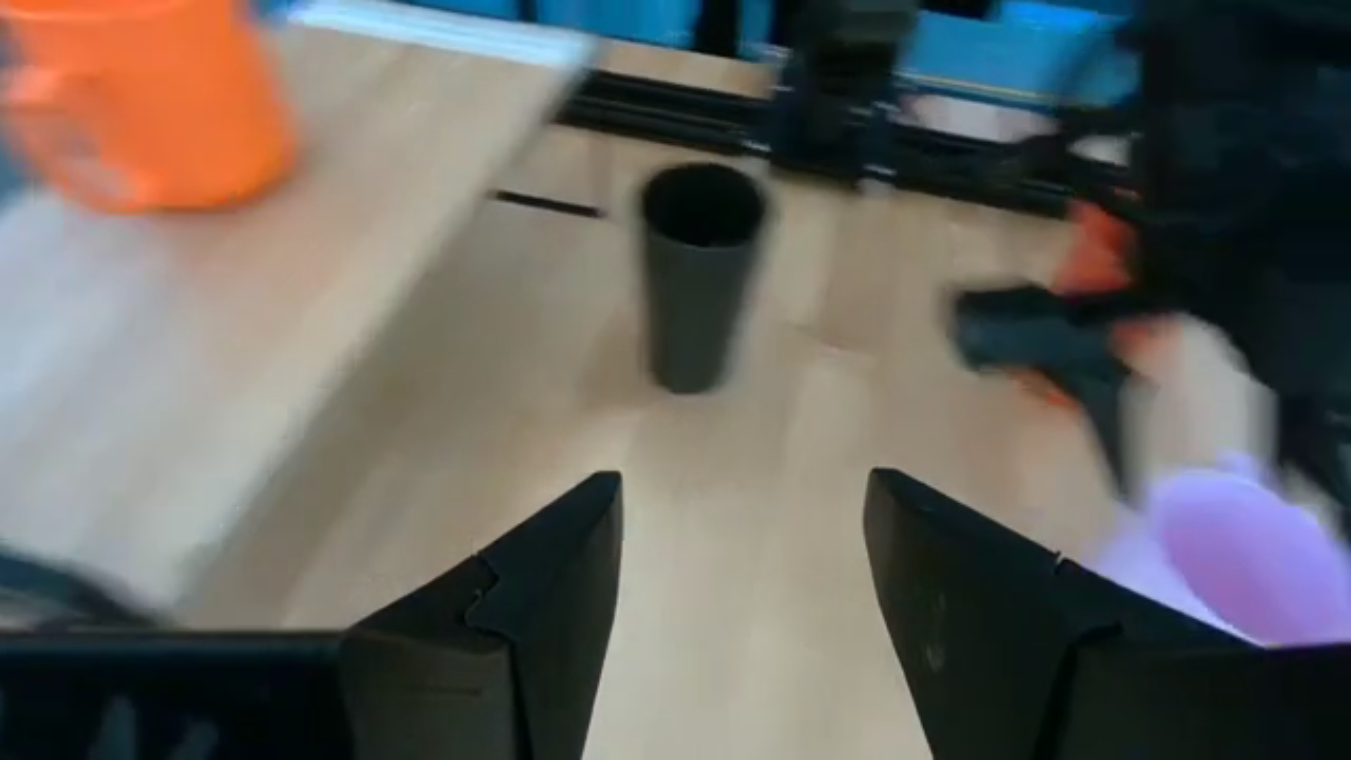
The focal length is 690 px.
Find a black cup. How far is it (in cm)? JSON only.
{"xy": [706, 203], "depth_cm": 40.0}
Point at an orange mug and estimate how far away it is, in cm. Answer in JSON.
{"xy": [148, 119], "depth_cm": 27.3}
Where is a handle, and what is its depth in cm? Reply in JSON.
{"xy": [49, 96], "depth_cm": 25.1}
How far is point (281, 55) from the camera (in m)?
0.412
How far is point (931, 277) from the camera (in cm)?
54.4
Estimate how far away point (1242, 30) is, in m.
0.206
